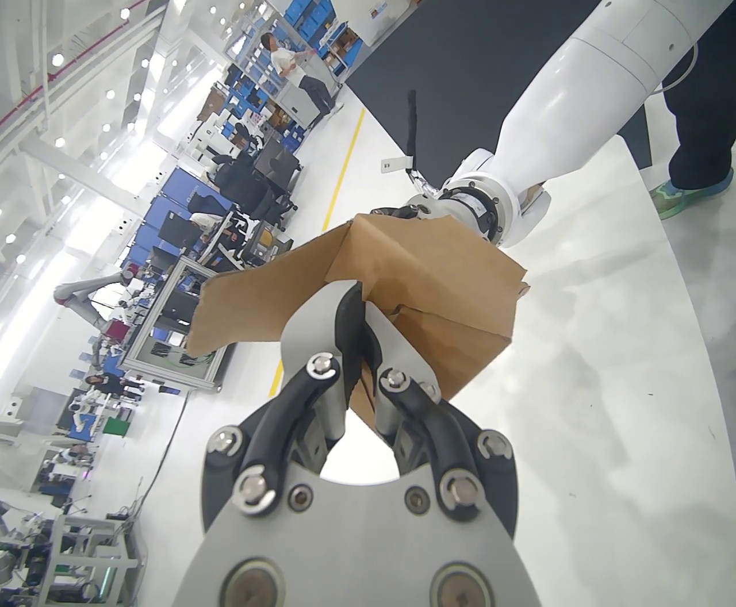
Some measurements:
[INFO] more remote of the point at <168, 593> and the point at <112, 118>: point at <112, 118>
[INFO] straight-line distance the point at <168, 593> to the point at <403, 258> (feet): 10.8
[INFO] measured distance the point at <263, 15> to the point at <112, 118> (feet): 12.8
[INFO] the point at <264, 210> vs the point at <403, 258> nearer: point at <403, 258>
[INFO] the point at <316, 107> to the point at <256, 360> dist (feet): 16.8
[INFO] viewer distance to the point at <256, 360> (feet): 8.3
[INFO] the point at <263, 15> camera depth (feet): 15.1
